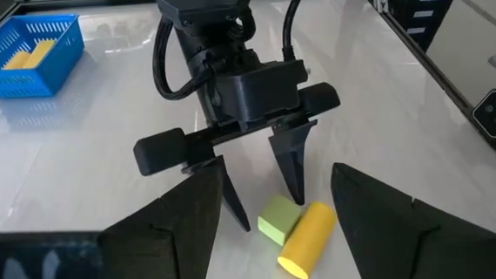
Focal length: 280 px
(1) What is the fingertip distance to the yellow block @ (300,253)? Answer in a sentence.
Solution: The straight-line distance between the gripper tips and the yellow block @ (300,253) is 6.0 in.
(2) The light green block @ (278,219) - up or down from the gripper's centerline in the wrist image? Answer in a sentence.
Solution: For pointing at the light green block @ (278,219), the required shift in the wrist image is down.
(3) Is the light green block @ (278,219) beyond where the jaws end up after a 3 in advance along their pointing direction?
Solution: Yes
